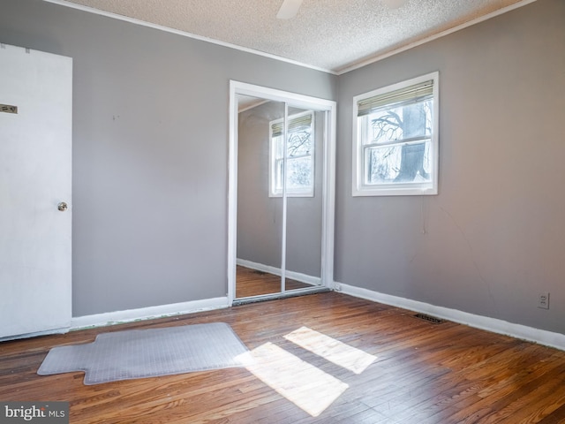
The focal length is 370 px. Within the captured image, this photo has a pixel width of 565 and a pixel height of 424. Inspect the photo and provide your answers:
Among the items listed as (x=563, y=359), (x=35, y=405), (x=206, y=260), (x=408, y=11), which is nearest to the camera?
(x=35, y=405)

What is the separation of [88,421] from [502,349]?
2.55 metres

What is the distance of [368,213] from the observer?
394 cm

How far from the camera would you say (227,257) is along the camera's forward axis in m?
3.59

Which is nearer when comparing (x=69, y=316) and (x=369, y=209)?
(x=69, y=316)

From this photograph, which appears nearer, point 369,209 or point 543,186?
point 543,186

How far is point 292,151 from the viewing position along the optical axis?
13.4 feet

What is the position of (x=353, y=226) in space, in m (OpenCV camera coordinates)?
(0.79, 0.16, 4.12)

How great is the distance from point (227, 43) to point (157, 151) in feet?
4.14

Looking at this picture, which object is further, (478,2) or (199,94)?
(199,94)

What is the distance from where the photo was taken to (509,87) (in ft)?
9.27

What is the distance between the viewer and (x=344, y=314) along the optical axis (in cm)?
339

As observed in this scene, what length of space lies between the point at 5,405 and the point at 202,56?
295 cm

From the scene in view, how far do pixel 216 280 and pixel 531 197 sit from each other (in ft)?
8.86

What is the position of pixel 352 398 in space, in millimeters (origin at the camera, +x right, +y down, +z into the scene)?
(360, 957, 1891)

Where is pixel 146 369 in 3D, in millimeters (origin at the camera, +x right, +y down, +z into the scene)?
(-798, 928, 2172)

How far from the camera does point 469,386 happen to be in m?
2.03

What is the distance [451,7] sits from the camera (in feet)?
9.30

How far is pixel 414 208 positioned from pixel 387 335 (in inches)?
49.5

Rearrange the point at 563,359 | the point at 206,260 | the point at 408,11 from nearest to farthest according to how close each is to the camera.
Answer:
1. the point at 563,359
2. the point at 408,11
3. the point at 206,260

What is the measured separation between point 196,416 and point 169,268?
1755 millimetres

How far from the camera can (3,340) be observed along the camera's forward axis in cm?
257

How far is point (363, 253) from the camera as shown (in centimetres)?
401
